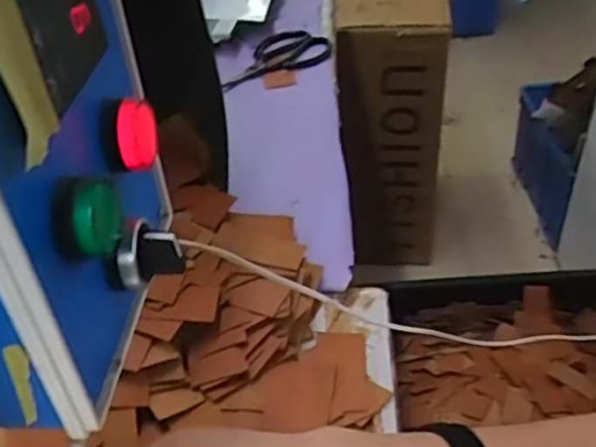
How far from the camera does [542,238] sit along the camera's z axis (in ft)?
5.807

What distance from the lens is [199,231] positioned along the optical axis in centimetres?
62.2

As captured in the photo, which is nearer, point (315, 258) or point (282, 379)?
point (282, 379)

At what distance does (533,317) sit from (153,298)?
0.818 metres

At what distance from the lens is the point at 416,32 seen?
1369mm

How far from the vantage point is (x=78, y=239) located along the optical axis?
0.223 m

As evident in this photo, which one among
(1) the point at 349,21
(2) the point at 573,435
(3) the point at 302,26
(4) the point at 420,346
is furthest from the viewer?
(1) the point at 349,21

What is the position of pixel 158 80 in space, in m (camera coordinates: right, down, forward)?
(-0.123, -0.124, 0.616)

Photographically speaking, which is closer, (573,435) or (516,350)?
(573,435)

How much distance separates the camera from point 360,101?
1.481 meters

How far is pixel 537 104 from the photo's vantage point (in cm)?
178.4

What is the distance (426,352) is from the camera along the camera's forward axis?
3.776ft

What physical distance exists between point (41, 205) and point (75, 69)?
0.163 ft

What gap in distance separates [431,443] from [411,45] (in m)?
1.109

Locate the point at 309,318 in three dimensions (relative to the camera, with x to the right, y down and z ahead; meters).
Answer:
(0.010, 0.081, 0.584)

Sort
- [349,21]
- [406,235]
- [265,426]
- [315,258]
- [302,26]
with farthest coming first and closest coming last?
[406,235] > [349,21] > [302,26] > [315,258] > [265,426]

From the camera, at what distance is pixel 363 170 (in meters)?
1.602

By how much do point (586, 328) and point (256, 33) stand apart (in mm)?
779

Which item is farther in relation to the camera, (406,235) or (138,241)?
(406,235)

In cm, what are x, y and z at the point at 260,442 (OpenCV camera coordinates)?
(-2.2, 12.7, 38.9)

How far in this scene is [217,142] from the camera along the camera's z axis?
646 millimetres

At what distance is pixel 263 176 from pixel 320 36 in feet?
0.880

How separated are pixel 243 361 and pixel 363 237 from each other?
1191 millimetres
